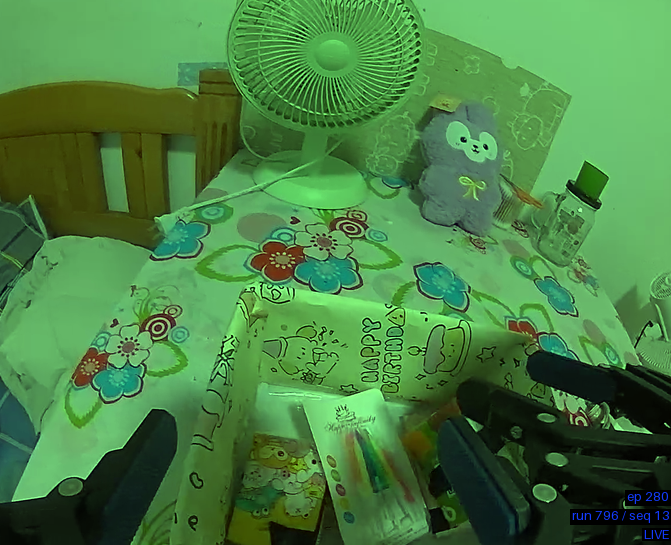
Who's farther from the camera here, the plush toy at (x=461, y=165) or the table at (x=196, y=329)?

the plush toy

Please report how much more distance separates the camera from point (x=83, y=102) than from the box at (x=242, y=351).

33.4 cm

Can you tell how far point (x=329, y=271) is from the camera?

38.2 cm

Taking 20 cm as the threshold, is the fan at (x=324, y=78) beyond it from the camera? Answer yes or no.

yes

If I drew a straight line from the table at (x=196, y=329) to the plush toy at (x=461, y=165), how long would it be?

43.0 cm

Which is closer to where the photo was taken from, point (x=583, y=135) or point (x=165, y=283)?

point (x=165, y=283)

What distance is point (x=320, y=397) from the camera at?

24.6 cm

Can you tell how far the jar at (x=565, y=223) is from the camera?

51.1 cm

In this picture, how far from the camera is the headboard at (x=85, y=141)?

56.3 cm

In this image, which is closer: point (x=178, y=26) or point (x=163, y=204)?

point (x=178, y=26)

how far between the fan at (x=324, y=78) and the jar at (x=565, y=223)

44.6 cm

